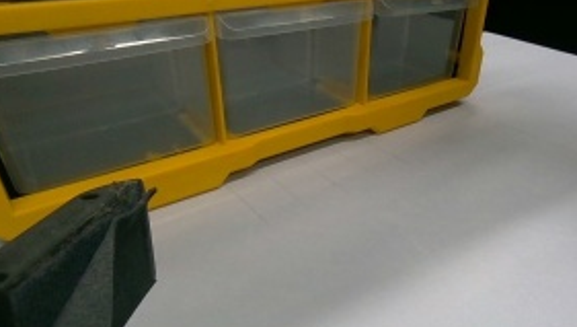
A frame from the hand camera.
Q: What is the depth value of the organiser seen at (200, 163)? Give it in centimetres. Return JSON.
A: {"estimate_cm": 28}
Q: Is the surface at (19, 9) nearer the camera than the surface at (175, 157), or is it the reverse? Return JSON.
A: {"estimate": "surface at (19, 9)"}
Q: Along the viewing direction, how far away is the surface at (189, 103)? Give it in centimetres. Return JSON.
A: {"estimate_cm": 28}
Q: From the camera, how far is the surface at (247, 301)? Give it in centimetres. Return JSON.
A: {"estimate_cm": 21}
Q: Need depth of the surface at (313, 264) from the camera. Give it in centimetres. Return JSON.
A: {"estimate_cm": 23}
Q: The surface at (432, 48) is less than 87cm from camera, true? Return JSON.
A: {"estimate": true}
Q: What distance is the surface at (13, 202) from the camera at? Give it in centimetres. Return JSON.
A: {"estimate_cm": 24}
